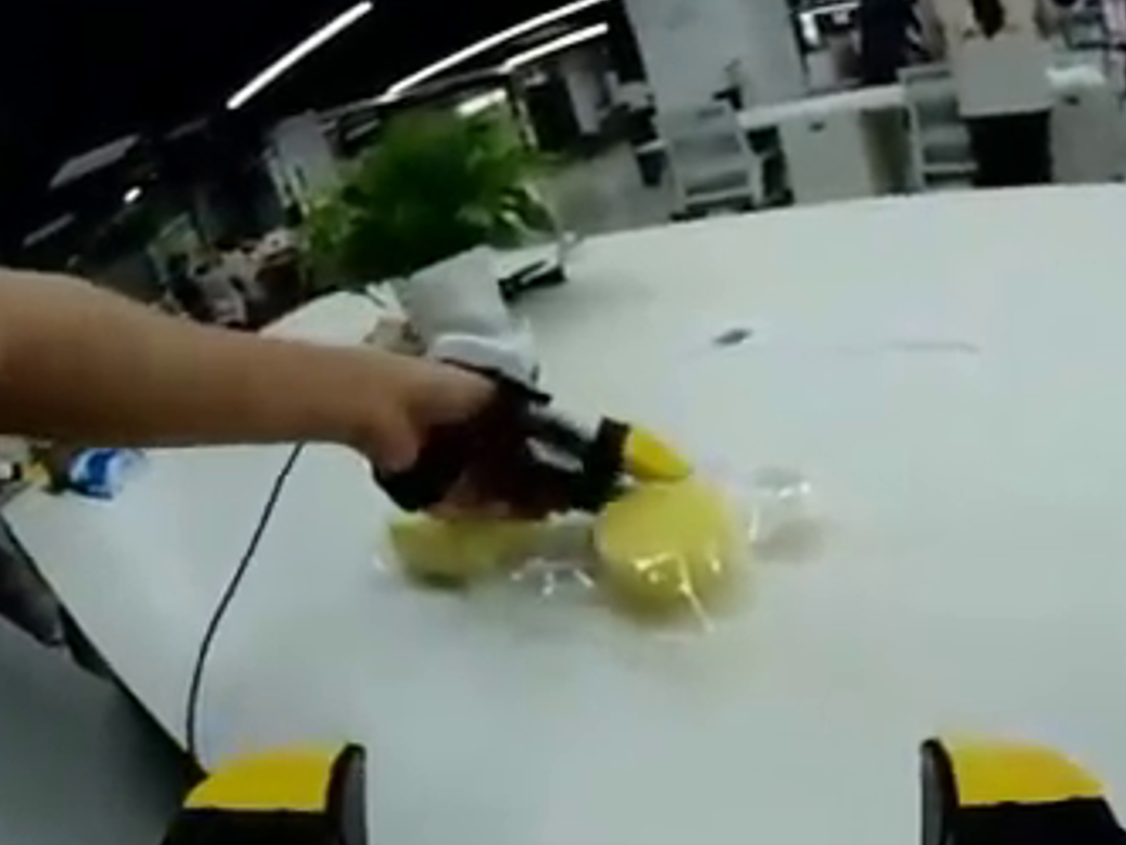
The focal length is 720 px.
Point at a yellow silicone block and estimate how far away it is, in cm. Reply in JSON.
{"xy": [669, 534], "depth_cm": 38.8}
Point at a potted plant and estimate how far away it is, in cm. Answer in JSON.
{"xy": [418, 212], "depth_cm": 86.8}
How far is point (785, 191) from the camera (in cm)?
328.7
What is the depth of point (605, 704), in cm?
33.8
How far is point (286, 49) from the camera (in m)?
4.484
